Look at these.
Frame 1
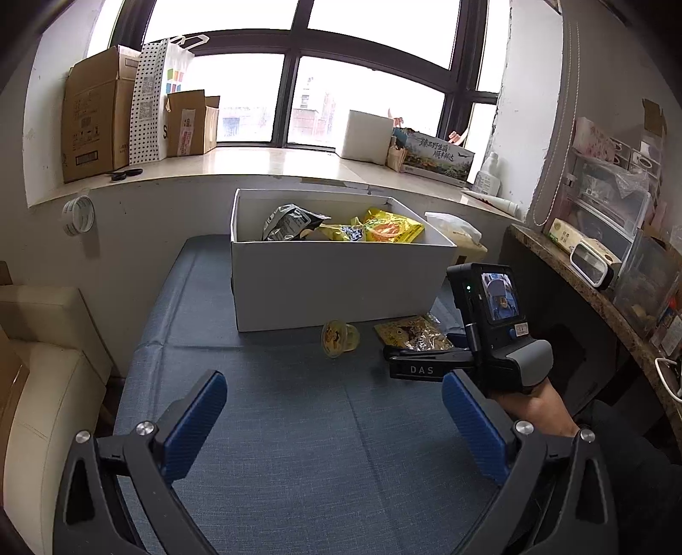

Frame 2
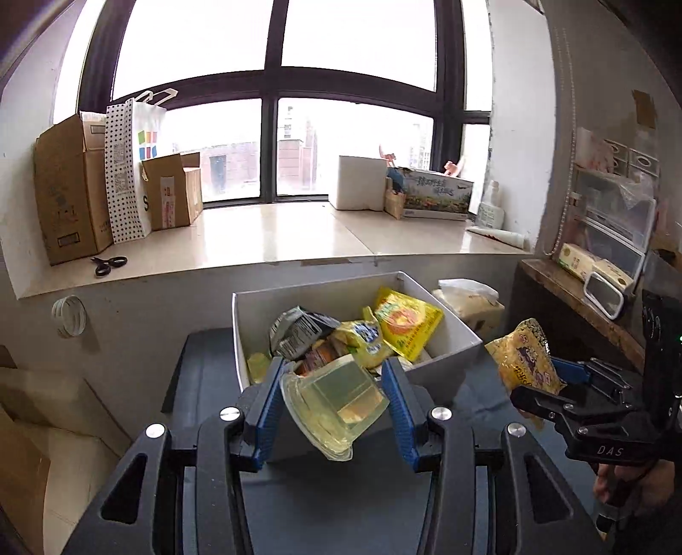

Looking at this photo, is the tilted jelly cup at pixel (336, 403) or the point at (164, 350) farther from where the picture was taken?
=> The point at (164, 350)
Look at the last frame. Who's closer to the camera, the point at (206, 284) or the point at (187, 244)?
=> The point at (206, 284)
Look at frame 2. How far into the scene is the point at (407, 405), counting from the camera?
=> 8.6 centimeters
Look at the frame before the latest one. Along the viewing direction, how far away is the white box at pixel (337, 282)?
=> 30.1 centimeters
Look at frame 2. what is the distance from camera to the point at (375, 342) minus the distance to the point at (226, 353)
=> -5.7 centimeters
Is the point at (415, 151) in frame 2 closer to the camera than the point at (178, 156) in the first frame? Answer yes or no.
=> No
